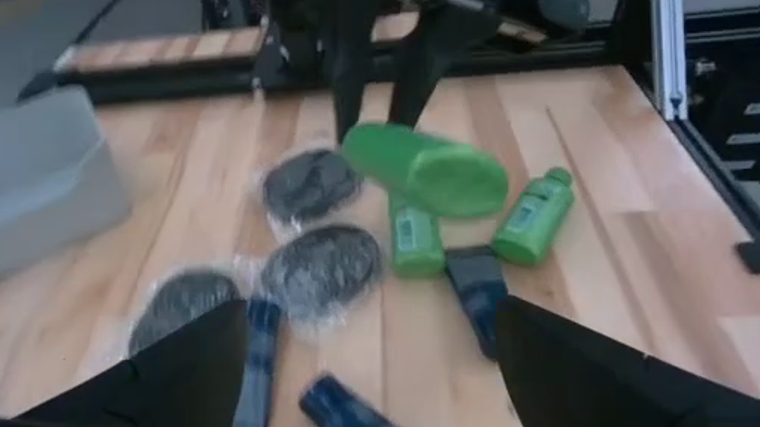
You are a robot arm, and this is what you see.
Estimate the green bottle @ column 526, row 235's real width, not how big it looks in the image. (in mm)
35 millimeters
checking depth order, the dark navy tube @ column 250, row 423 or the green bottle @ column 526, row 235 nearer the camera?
the dark navy tube
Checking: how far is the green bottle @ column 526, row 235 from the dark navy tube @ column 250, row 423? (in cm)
23.2 centimeters
